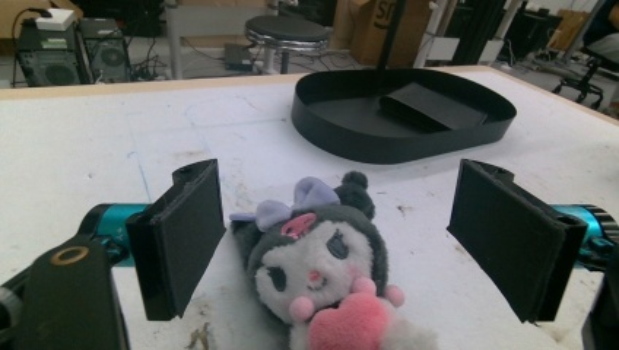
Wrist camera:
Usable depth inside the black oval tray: 1.9 centimeters
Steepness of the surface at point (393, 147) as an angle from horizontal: 88 degrees
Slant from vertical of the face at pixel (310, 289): 52 degrees
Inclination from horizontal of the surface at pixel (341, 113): 2 degrees
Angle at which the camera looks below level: 37 degrees
